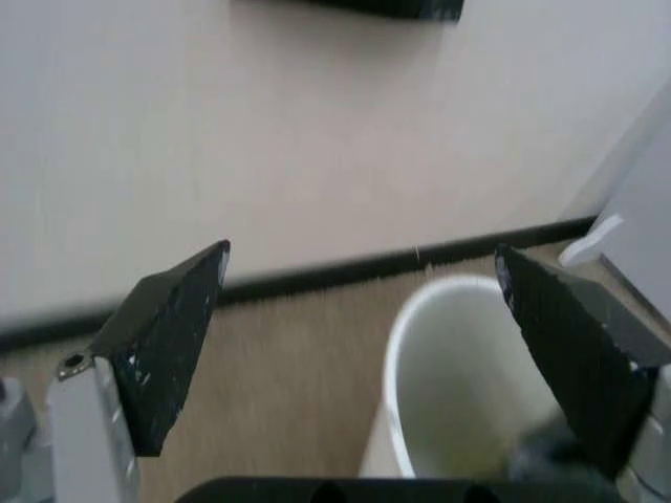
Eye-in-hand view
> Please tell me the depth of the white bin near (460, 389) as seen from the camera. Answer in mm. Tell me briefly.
It's roughly 461 mm from the lens.
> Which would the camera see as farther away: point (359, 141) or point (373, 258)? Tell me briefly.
That would be point (373, 258).
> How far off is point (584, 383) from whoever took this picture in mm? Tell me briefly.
It's about 87 mm away.
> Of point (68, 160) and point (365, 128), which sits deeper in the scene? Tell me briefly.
Probably point (365, 128).
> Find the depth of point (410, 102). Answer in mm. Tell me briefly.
Close to 554 mm.
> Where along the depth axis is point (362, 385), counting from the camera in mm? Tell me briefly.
Somewhere near 591 mm.
